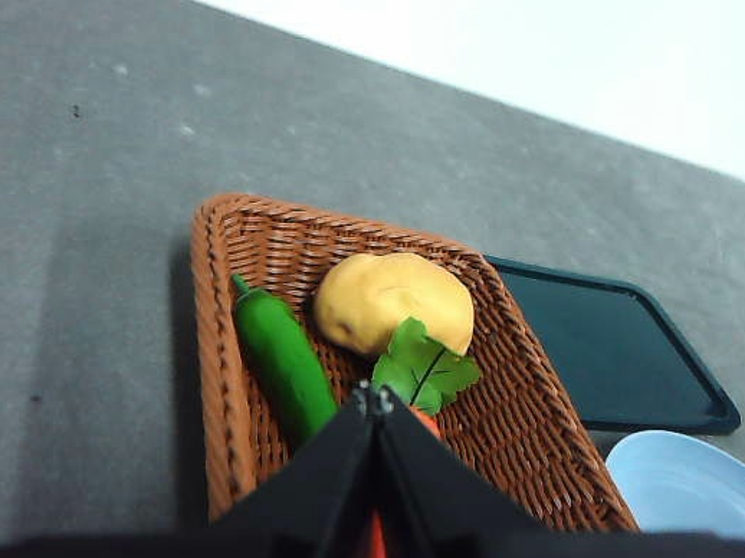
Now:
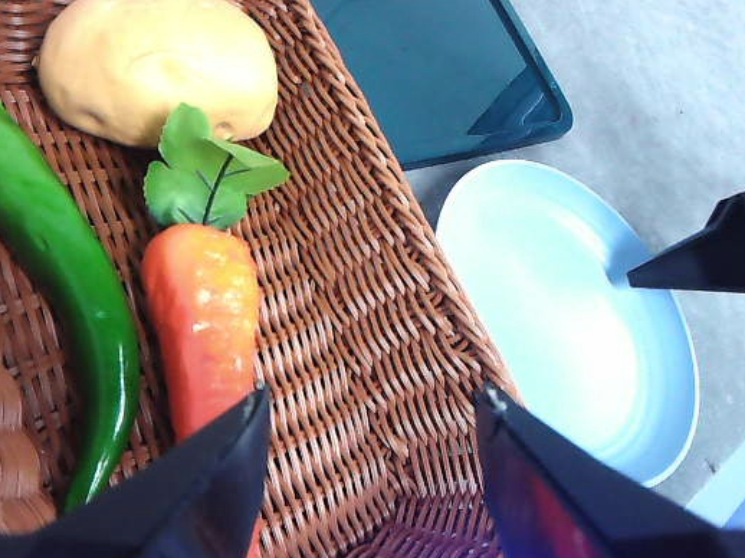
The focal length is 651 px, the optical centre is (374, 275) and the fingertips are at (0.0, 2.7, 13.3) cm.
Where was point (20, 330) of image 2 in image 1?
[266, 464]
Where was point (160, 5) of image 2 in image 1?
[403, 261]
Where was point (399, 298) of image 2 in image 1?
[565, 510]
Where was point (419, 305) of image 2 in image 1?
[585, 516]
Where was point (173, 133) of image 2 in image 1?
[400, 335]
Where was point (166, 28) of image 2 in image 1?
[405, 275]
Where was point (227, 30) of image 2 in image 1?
[445, 283]
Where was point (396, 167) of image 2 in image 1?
[566, 398]
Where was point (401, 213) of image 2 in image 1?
[570, 432]
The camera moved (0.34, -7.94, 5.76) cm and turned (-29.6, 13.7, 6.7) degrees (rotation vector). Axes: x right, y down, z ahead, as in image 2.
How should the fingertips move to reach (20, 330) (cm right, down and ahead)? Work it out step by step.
Match in image 1: (266, 464)
Lens distortion: small
With the camera's turn undone = (266, 464) rotated by (29.6, -13.7, -6.7) degrees = (101, 142)
Shift in y = 142 - 330 = -188 px
Pixels from centre = 142 - 275 = -133 px
Depth = (focal length · move down - pixels from centre · move ahead) / shift = (651 · (-7.94) - (-133) · 5.76) / (-188) = (-5168.94 - (-766.08)) / (-188) = -4402.86 / (-188) = 23.4 cm
Right of the camera = (x - centre x) · depth / focal length = (20 - 374) · 23.4 / 651 = -12.7 cm
Down from the camera = (y - centre y) · depth / focal length = (330 - 275) · 23.4 / 651 = 2.0 cm
From the fingertips = (right, down, depth) - fingertips = (-12.7, 2.0, 23.4) - (0.0, 2.7, 13.3) = (-12.7, -0.7, 10.1) cm
Between the fingers? no
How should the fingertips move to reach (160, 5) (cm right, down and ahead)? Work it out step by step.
Match in image 1: (403, 261)
Lens distortion: small
With the camera's turn undone = (403, 261) rotated by (29.6, -13.7, -6.7) degrees = (209, -113)
Shift in y = -113 - 5 = -118 px
Pixels from centre = -113 - 275 = -388 px
Depth = (focal length · move down - pixels from centre · move ahead) / shift = (651 · (-7.94) - (-388) · 5.76) / (-118) = (-5168.94 - (-2234.88)) / (-118) = -2934.06 / (-118) = 24.9 cm
Right of the camera = (x - centre x) · depth / focal length = (160 - 374) · 24.9 / 651 = -8.2 cm
Down from the camera = (y - centre y) · depth / focal length = (5 - 275) · 24.9 / 651 = -10.3 cm
From the fingertips = (right, down, depth) - fingertips = (-8.2, -10.3, 24.9) - (0.0, 2.7, 13.3) = (-8.2, -13.0, 11.6) cm
Between the fingers? no
